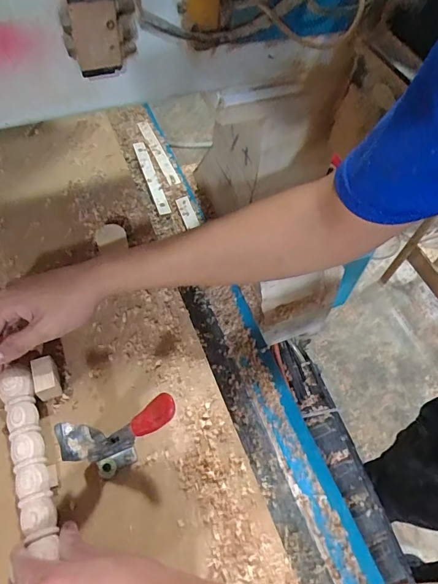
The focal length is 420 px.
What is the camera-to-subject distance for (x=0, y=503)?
39.5 cm

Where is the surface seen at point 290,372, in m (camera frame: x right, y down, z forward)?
(0.134, 0.152, 0.790)

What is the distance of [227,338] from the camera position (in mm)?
654

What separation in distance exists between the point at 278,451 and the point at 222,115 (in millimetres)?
434

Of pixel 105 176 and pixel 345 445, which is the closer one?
pixel 105 176

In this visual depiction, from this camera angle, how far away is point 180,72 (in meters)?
0.40

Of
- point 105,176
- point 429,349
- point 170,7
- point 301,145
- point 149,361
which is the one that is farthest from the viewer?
point 429,349

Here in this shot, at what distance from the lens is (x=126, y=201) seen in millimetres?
610

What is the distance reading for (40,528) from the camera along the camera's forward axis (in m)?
0.36

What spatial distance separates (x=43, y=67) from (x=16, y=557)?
40.5 cm

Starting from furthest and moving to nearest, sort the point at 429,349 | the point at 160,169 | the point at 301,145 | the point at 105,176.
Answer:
the point at 429,349
the point at 160,169
the point at 105,176
the point at 301,145

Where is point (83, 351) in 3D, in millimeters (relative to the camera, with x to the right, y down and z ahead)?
(-156, 69, 483)

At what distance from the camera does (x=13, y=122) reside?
0.40 meters

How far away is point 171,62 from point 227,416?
1.176 ft

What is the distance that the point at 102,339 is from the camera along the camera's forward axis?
0.49 meters

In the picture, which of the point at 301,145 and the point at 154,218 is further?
the point at 154,218

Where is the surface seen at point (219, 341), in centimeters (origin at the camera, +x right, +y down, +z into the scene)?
(0.0, 7.7, 64.8)

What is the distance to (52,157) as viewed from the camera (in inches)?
26.88

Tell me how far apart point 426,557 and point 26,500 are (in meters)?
1.18

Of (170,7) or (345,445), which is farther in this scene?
(345,445)

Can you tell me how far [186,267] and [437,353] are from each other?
141.7 centimetres

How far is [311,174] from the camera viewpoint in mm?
593

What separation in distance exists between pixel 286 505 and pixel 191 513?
0.18m
